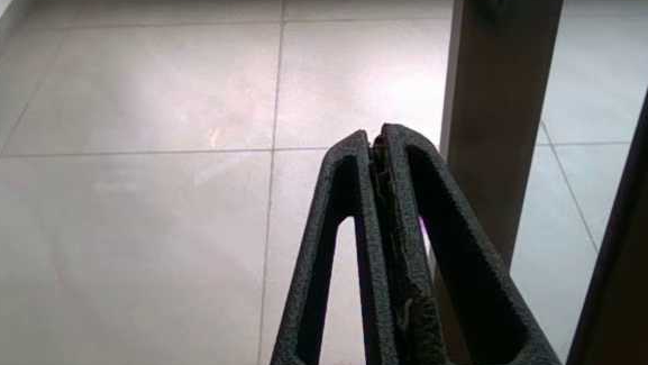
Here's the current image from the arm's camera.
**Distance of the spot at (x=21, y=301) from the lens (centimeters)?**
Approximately 127.4 cm

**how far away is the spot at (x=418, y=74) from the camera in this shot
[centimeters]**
Approximately 180.4 cm

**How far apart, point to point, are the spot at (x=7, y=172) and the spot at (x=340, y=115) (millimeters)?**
Approximately 743 mm

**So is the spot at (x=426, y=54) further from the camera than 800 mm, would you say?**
Yes

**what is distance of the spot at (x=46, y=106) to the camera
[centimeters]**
Approximately 172.5 cm

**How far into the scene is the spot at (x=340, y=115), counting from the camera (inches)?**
Approximately 65.6 in

